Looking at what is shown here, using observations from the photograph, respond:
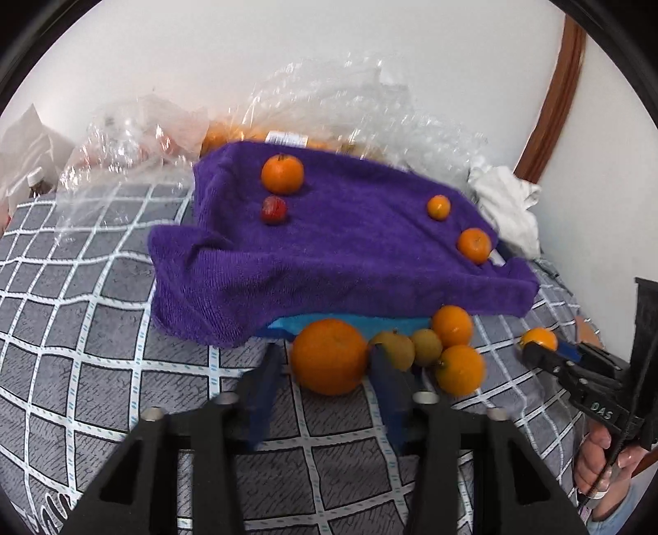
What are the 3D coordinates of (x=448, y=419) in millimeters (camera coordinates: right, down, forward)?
(38, 42, 64)

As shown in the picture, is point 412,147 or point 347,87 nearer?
point 347,87

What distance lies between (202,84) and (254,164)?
0.23 m

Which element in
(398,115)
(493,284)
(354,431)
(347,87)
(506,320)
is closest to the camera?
(354,431)

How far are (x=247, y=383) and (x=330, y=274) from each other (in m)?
0.07

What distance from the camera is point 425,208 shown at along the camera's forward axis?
0.31 meters

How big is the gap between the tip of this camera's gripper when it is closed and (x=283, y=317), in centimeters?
3.2

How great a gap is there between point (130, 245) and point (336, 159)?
24.2 centimetres

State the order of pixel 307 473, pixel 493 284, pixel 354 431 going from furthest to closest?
pixel 493 284 → pixel 354 431 → pixel 307 473

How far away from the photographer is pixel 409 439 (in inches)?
2.47

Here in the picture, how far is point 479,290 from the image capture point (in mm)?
179

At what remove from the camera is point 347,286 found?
5.64 inches

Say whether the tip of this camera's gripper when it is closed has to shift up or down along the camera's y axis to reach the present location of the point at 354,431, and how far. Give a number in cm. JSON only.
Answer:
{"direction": "down", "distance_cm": 3.9}

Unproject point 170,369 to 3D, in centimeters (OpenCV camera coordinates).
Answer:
(-7.7, 4.2, 10.5)

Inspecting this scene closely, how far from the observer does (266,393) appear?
0.08 meters

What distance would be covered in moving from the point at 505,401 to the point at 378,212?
222 mm

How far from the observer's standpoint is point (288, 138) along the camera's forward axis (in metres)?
0.30

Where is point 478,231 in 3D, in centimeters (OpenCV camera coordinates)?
(17.1, -6.0, 24.0)

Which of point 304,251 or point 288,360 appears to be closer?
point 288,360

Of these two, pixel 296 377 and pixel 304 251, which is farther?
pixel 304 251

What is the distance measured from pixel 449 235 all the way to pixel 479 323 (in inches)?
5.07

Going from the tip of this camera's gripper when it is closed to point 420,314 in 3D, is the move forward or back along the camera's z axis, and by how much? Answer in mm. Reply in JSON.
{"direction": "forward", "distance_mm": 42}

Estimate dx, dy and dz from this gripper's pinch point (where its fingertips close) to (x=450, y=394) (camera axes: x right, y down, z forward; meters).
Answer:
(0.081, 0.035, 0.007)

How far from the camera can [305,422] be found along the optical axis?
110mm

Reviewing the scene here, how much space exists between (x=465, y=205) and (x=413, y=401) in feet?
1.11

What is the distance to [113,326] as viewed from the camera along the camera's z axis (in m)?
0.11

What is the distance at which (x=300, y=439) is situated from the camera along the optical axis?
0.336ft
